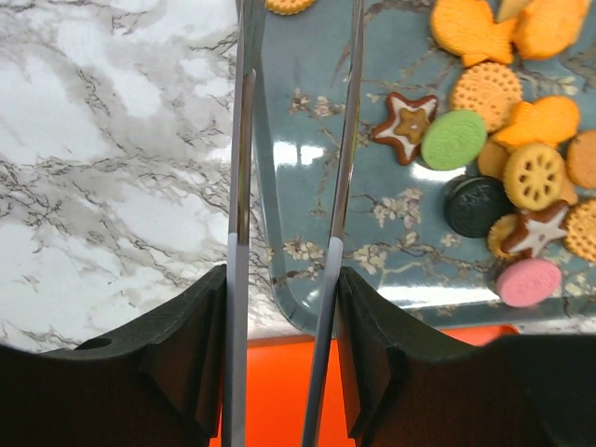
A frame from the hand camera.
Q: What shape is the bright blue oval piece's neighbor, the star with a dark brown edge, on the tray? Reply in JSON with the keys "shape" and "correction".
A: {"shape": "star", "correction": "The oval piece next to the star is green, not bright blue."}
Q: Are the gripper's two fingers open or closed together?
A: The gripper's fingers are open, with a gap between them.
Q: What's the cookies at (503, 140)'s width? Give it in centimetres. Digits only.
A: 2.6
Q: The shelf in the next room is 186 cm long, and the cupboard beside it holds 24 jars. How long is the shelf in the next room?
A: 186 cm
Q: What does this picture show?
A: A two-fingered gripper is held over a grey, flower-patterned tray of assorted cookies and small colored pieces on a white marbled surface.
